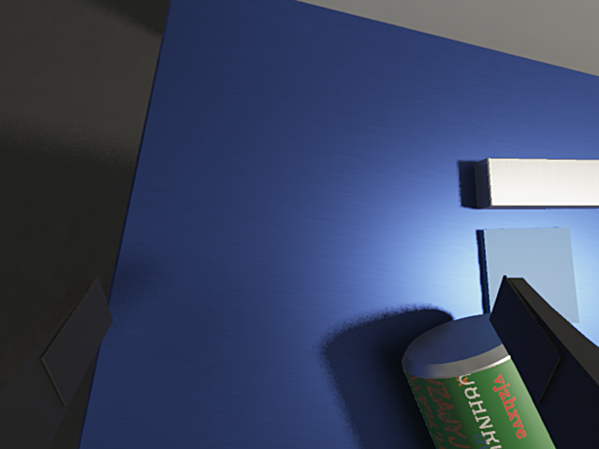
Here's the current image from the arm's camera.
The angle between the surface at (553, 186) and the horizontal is 0 deg.
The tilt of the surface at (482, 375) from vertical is 69 deg.
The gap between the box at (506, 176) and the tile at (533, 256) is 1.2 cm.
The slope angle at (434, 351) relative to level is 90 deg.
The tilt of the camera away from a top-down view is 11 deg.
